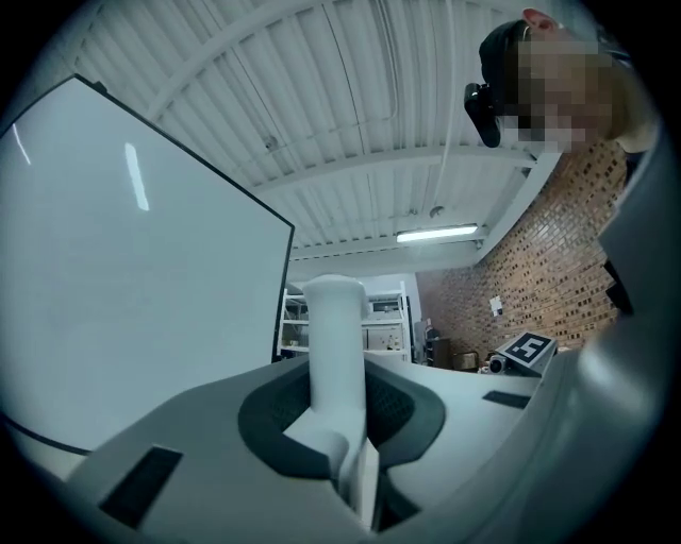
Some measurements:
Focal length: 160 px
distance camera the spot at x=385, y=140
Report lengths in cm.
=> 132.4 cm.
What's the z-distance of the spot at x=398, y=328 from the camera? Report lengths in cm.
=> 245.5 cm.
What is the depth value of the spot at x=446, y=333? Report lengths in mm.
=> 4259 mm.
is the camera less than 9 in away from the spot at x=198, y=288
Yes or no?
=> No.
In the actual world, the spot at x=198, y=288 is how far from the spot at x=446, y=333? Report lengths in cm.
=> 589.5 cm.
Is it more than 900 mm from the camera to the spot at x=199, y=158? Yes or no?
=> No.
